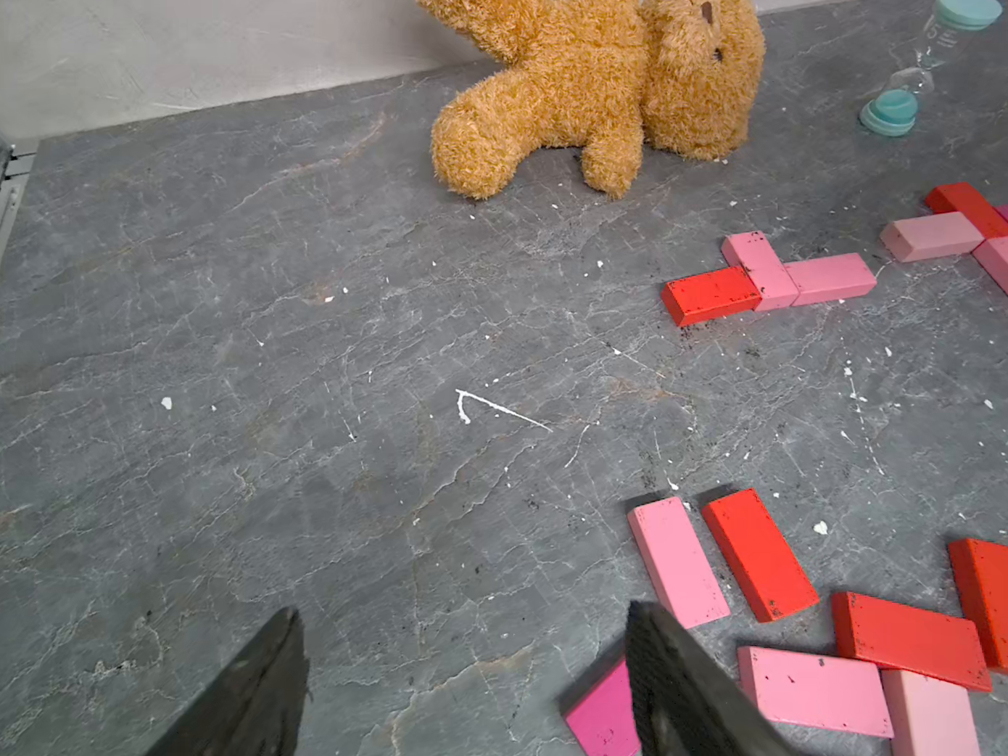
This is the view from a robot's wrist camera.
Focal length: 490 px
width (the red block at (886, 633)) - 2.9 cm.
